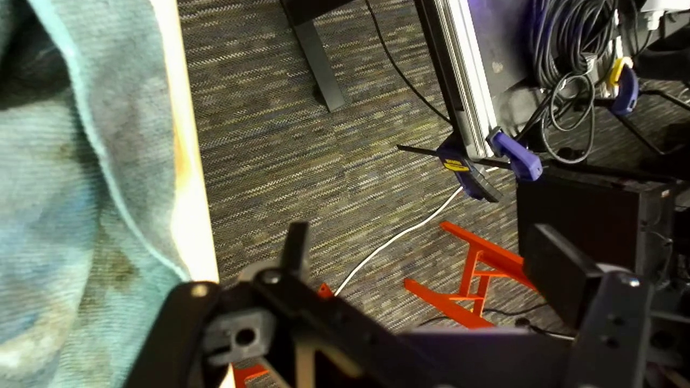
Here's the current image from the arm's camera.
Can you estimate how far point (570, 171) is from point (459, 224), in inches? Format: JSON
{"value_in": 20}
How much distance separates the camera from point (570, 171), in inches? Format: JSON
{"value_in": 66}
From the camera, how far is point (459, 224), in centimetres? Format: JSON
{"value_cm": 172}
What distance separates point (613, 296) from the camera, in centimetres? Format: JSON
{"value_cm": 10}
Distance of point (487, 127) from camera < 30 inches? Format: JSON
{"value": true}
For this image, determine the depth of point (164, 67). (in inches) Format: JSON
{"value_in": 6}
